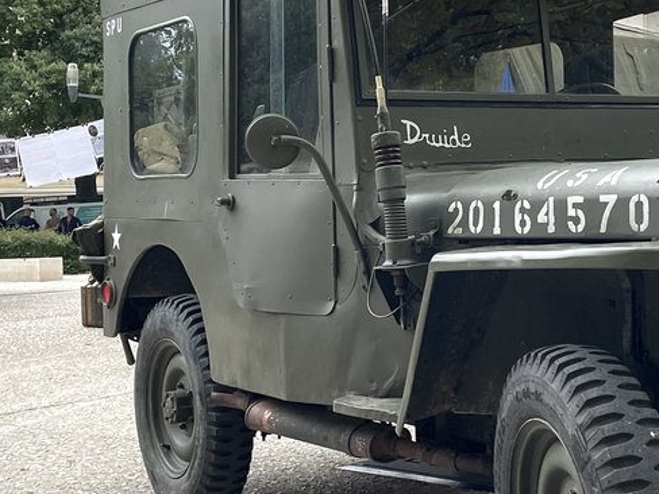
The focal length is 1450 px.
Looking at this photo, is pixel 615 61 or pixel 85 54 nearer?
pixel 615 61

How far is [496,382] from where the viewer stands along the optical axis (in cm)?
419

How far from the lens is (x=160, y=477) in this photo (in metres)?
5.94

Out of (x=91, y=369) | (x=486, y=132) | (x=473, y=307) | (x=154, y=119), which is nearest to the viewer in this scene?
(x=473, y=307)

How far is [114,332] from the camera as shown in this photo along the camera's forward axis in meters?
6.34

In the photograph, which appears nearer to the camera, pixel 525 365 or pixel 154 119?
pixel 525 365

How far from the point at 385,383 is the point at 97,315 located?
114 inches

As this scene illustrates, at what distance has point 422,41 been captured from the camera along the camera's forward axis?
4.72 m

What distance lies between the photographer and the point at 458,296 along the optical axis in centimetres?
393

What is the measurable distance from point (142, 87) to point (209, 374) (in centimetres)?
126

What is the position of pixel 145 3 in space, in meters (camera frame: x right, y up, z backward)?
(-0.75, 0.99, -5.90)

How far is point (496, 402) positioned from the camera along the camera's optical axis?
4.22m

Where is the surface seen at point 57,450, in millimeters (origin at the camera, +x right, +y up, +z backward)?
(-1362, -1019, -7458)

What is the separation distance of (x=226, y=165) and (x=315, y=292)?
0.75 metres

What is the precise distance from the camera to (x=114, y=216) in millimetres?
6296

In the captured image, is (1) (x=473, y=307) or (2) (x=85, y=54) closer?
(1) (x=473, y=307)

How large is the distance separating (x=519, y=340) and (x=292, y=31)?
1.45 meters

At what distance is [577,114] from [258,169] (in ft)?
3.71

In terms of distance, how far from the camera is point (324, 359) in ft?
15.7

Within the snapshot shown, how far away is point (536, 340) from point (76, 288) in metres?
16.7

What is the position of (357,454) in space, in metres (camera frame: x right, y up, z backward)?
(0.09, -0.67, -4.71)

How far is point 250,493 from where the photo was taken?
247 inches

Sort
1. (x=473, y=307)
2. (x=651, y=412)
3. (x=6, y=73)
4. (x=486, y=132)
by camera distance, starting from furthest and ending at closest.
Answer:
(x=6, y=73) > (x=486, y=132) > (x=473, y=307) > (x=651, y=412)
